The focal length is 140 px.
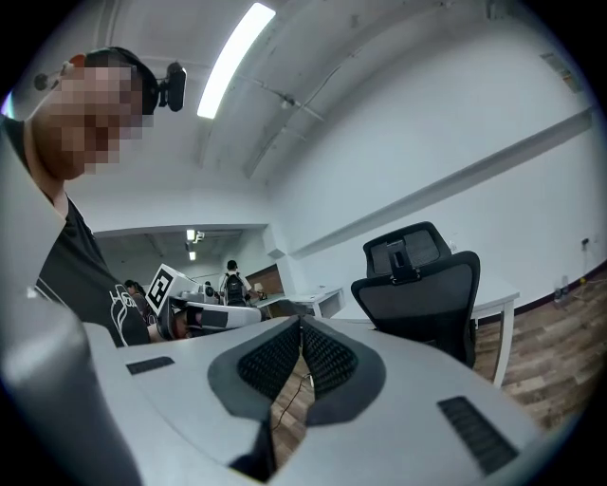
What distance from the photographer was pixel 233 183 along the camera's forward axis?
7.268 ft

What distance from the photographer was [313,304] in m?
1.547

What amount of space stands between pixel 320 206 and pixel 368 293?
1461 millimetres

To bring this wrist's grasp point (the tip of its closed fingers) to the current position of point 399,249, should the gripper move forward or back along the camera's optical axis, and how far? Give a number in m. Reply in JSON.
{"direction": "forward", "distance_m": 0.303}

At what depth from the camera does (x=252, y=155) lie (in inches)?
85.43

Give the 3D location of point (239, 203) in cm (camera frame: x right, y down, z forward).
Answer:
(-105.3, -65.0, 220.5)

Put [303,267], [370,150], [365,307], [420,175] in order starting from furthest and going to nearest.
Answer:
[303,267], [370,150], [420,175], [365,307]

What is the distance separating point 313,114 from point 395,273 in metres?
2.093

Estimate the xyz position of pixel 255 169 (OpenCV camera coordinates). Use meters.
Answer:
(-0.839, -1.295, 2.291)

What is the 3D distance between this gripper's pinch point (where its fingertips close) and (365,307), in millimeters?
624

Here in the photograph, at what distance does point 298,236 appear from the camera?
2.190 m

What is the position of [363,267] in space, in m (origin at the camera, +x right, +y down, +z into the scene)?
(0.716, 0.288, 1.609)

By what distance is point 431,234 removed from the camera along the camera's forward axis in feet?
1.307

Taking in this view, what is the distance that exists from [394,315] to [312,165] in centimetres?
193.5

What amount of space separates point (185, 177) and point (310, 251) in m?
2.260

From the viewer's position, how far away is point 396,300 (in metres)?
0.481

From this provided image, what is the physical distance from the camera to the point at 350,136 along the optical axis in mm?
1402

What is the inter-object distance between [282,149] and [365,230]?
5.887ft

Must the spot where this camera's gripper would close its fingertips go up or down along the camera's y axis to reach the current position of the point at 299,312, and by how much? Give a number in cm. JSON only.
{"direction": "down", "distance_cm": 77.4}

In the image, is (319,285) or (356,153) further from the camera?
(319,285)

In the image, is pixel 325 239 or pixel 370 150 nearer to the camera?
pixel 370 150

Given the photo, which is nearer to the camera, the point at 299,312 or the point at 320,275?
the point at 299,312

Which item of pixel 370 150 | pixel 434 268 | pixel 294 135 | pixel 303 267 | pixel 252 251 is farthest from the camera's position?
pixel 252 251

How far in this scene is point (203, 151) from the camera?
1.629 meters

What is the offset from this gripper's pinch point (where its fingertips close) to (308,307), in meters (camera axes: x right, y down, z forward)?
(0.072, 0.716, 1.524)

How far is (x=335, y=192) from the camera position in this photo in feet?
5.429

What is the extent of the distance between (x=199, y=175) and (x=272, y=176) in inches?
49.80
